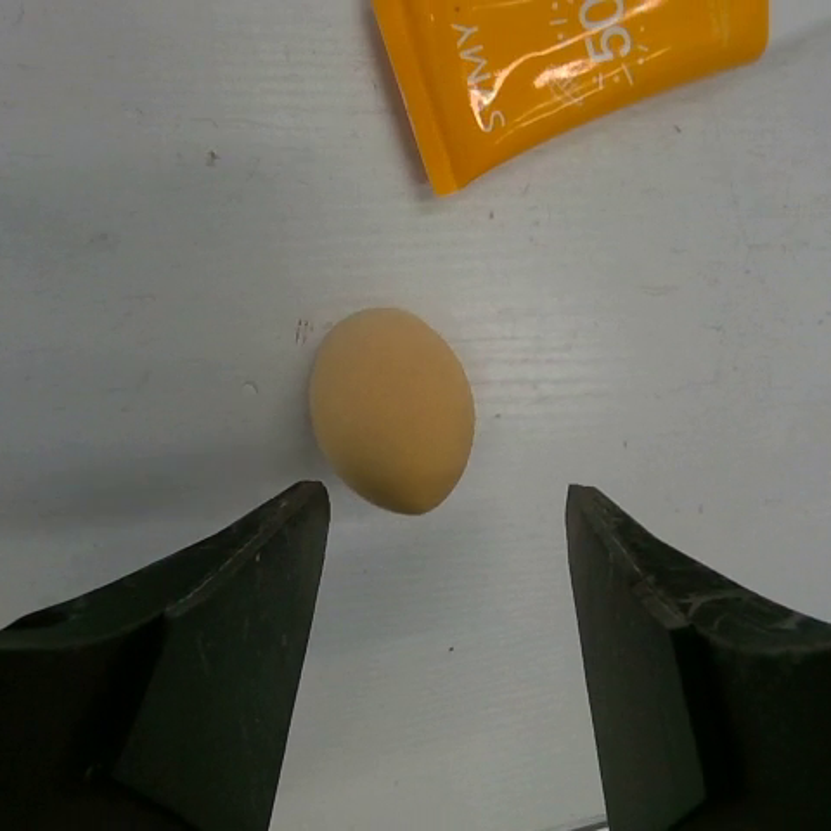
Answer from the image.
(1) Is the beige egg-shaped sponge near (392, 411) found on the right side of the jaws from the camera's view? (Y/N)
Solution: N
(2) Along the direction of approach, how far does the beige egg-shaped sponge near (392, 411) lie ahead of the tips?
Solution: 1.6 centimeters along the approach axis.
